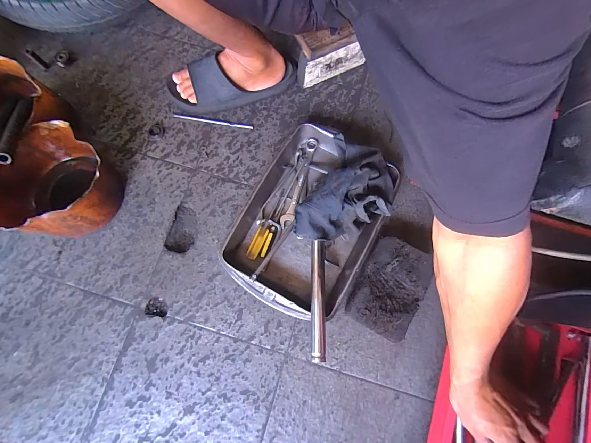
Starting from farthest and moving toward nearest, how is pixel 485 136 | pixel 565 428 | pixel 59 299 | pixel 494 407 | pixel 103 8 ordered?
pixel 103 8 > pixel 59 299 > pixel 565 428 > pixel 494 407 > pixel 485 136

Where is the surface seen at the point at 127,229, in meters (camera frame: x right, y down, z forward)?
(-0.341, 0.016, 0.553)

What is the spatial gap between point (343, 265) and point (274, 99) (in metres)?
0.400

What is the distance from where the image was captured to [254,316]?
0.527 meters

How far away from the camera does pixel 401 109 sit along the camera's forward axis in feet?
0.791

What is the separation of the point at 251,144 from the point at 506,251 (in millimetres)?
496

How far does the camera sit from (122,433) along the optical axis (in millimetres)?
477

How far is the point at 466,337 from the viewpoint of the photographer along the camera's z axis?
33.2 cm

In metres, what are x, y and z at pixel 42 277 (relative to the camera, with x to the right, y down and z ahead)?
(-0.489, 0.108, 0.528)

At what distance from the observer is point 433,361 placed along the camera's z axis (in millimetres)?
515

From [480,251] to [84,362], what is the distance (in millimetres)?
655

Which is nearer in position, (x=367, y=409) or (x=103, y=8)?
(x=367, y=409)

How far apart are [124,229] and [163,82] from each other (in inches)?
13.64

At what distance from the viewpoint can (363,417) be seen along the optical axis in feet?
1.620

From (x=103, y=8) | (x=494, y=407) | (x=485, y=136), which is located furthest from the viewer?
(x=103, y=8)

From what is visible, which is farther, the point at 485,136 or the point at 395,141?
the point at 395,141

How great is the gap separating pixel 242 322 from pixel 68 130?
483 millimetres

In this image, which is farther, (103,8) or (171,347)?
(103,8)

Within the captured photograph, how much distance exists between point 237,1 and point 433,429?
694 millimetres

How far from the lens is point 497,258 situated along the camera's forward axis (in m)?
0.261

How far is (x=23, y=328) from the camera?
50.7cm

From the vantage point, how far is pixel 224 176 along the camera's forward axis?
0.585 meters

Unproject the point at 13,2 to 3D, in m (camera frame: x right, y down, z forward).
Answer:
(-0.588, -0.458, 0.569)
